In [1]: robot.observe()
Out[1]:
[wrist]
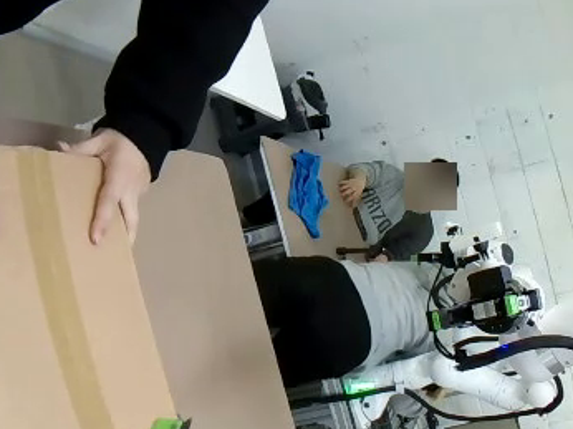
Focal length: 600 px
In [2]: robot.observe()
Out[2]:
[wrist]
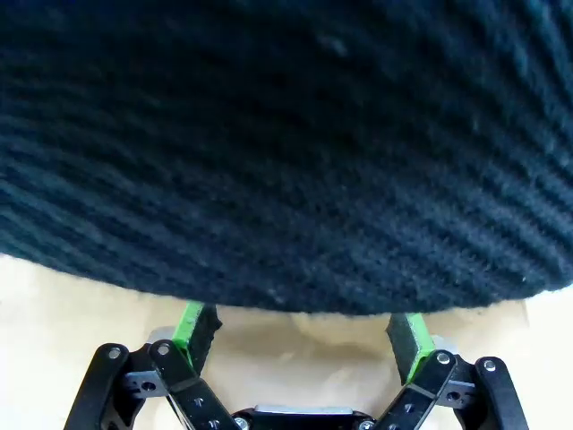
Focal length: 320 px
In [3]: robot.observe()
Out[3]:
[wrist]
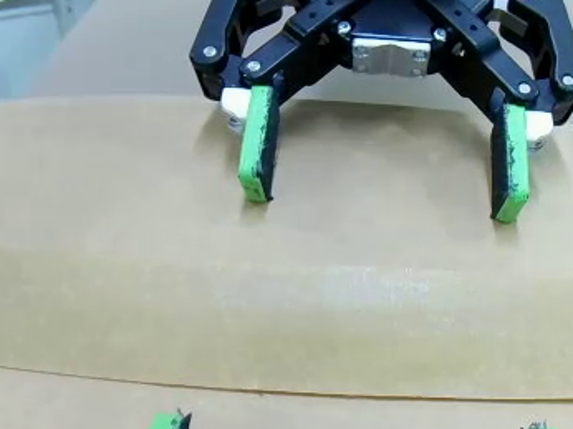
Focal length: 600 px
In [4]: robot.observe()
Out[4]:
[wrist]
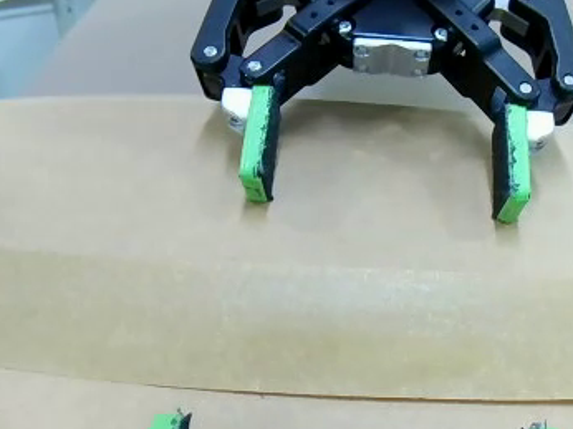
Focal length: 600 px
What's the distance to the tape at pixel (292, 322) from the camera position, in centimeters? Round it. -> 18 centimeters
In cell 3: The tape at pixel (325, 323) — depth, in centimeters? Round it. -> 18 centimeters
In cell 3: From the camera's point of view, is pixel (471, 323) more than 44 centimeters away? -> No
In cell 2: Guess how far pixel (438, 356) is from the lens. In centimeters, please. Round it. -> 11 centimeters
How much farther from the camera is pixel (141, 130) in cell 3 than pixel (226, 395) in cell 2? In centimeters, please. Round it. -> 4 centimeters
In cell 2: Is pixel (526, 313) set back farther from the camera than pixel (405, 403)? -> Yes
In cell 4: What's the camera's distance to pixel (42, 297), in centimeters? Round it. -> 19 centimeters
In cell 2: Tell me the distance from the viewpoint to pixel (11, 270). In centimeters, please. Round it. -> 27 centimeters
